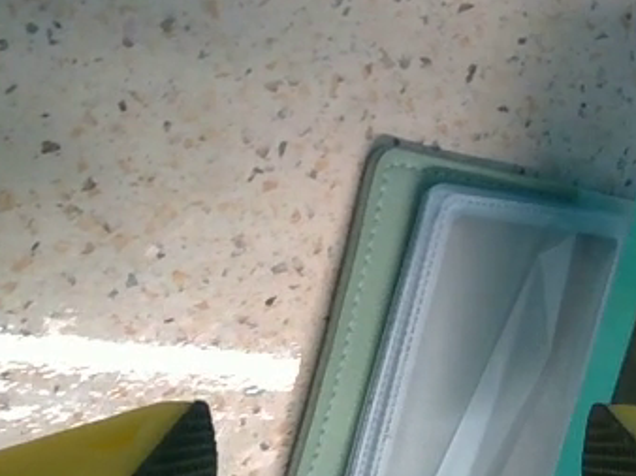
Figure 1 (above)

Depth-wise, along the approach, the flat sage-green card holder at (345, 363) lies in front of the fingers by 2.1 inches.
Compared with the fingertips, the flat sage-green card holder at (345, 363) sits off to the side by 0.5 inches to the left.
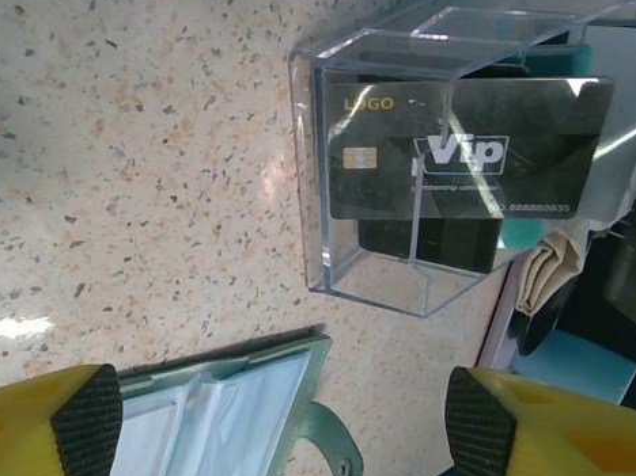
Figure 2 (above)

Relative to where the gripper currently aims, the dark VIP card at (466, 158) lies 2.4 inches to the right and 0.2 inches up.
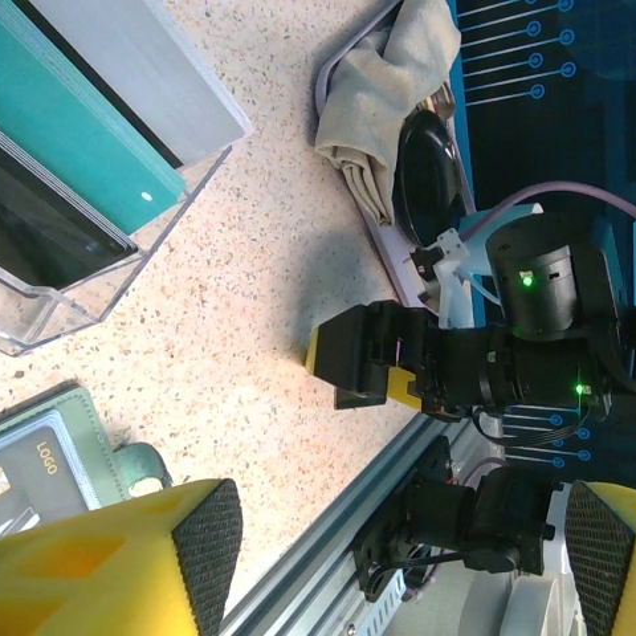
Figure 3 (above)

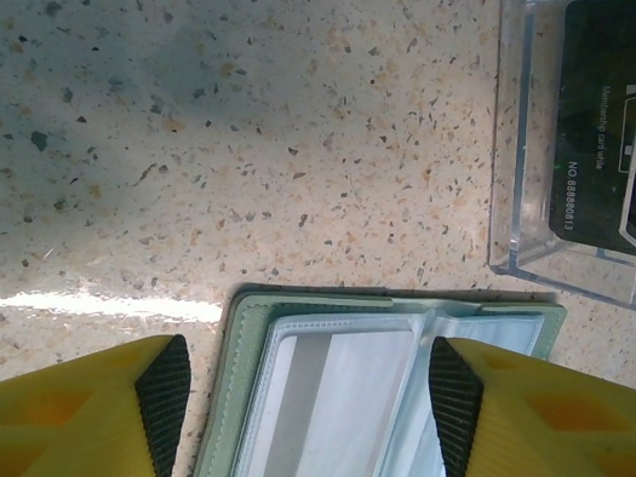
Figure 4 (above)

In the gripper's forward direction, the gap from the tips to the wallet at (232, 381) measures 1.3 inches.
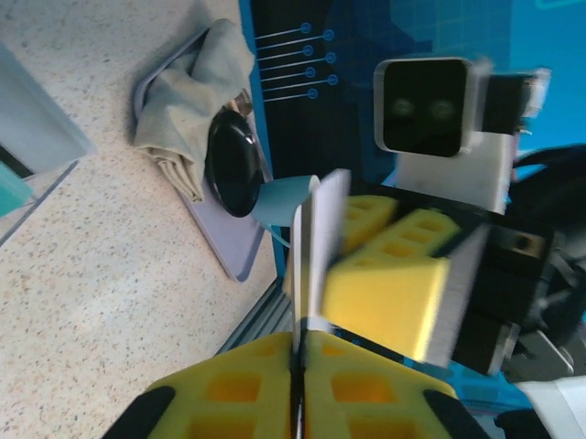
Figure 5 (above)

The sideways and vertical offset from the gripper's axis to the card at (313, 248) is 0.2 inches to the right and 1.0 inches up.
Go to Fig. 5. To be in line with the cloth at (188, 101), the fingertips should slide 4.5 inches to the left.
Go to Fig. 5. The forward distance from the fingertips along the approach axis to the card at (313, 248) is 0.4 inches.
